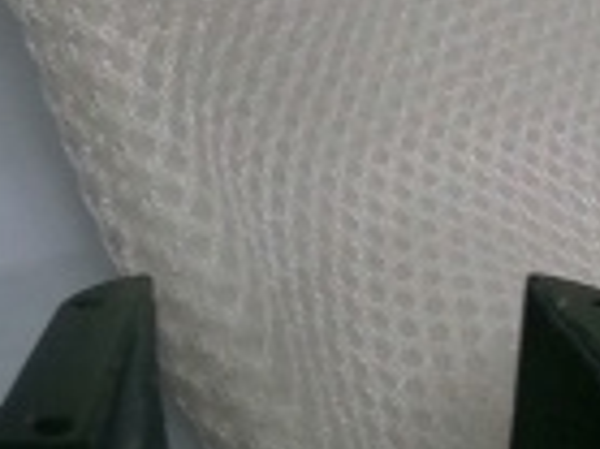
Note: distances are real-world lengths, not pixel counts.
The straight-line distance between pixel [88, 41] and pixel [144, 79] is 0.8 centimetres.
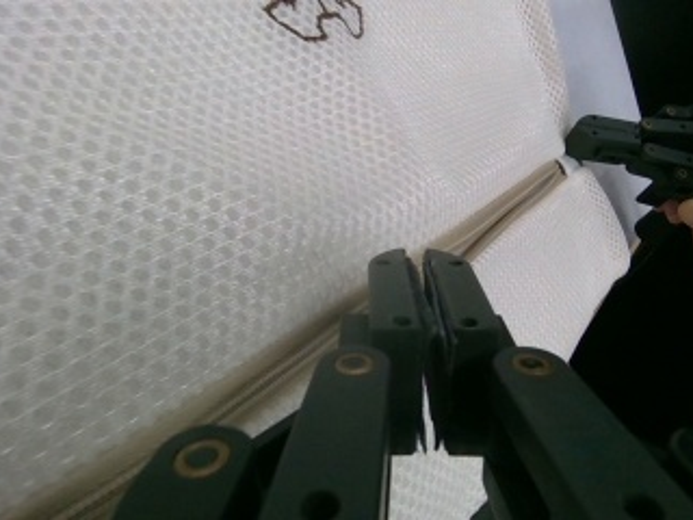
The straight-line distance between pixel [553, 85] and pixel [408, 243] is 18.7 centimetres.
